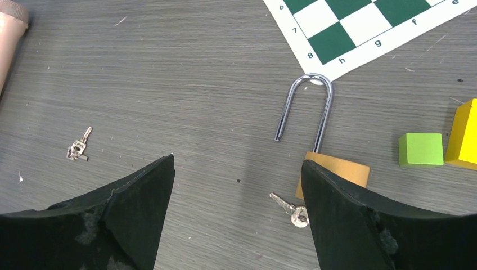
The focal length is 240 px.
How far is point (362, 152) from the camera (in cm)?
22.7
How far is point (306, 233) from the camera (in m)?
0.229
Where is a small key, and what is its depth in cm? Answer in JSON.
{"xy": [288, 208], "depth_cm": 23.6}
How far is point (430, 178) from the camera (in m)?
0.205
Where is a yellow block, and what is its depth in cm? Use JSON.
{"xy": [464, 135], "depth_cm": 18.4}
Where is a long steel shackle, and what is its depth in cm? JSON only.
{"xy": [327, 111], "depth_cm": 23.9}
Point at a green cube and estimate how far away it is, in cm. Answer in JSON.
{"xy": [422, 149], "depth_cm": 19.0}
